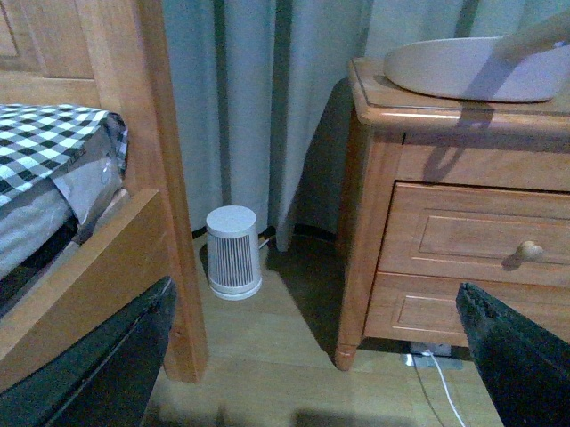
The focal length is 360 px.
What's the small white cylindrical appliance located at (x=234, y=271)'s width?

Approximately 4.6 inches.

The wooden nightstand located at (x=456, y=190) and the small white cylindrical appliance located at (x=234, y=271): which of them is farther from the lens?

The small white cylindrical appliance.

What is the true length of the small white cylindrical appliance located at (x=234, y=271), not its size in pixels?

Approximately 8.8 inches.

